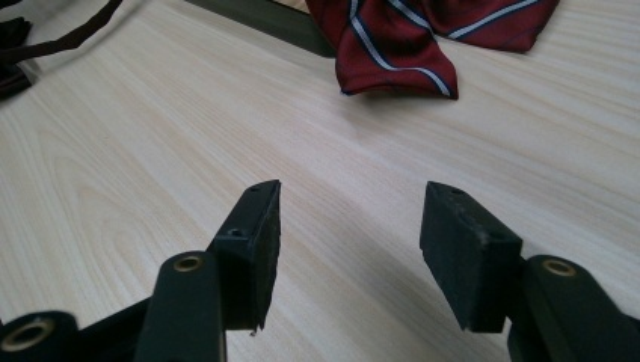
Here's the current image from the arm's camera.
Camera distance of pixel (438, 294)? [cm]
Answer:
Roughly 13.0 centimeters.
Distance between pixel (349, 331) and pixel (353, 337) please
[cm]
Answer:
Roughly 0.3 centimeters.
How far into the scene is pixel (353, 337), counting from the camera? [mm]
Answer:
Looks like 130 millimeters.
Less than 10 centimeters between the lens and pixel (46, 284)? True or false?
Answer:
False.
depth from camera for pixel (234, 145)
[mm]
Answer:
Estimated at 191 millimeters.
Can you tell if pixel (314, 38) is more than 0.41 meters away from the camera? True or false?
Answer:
False.
